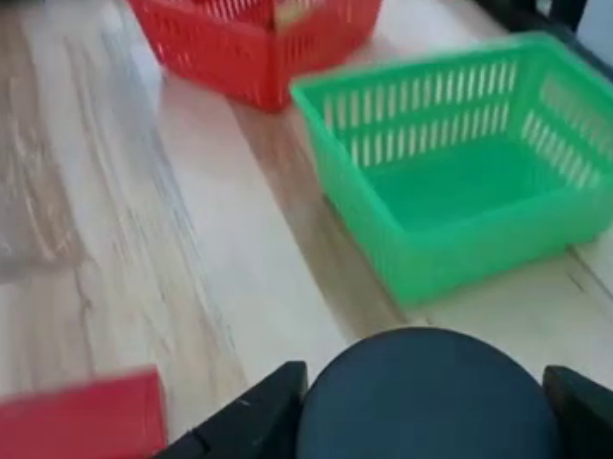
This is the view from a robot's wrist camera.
Operator: Which side should I shove the green plastic basket at (488,153) from, right or left, so it slides out of the frame across the more distant side edge?
Robot: right
Operator: Which side of the gripper, from the camera's view, would an incorrect description put the red block at (60,439) on, left or right?
Robot: right
